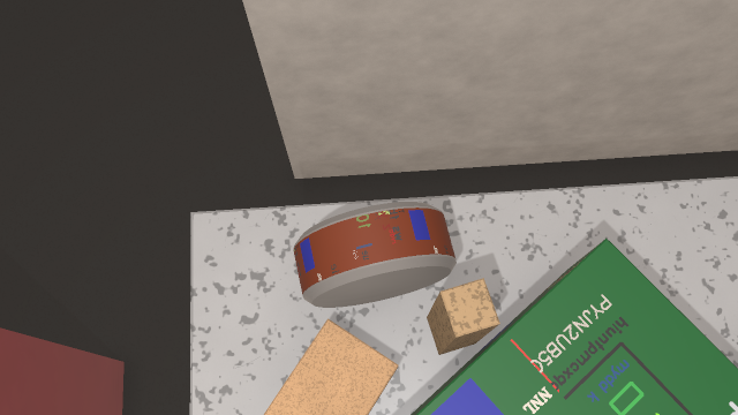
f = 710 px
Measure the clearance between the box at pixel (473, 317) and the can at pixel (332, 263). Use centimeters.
Approximately 1.4 centimeters.
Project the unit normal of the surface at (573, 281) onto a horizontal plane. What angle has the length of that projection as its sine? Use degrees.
Approximately 1 deg.
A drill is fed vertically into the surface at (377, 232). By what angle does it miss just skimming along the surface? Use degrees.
Approximately 88 deg.
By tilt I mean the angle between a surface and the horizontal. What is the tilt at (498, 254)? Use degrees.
Approximately 0 deg.
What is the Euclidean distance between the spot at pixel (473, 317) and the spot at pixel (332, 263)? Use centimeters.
Approximately 7.3 centimeters.
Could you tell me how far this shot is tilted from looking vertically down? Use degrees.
Approximately 17 deg.
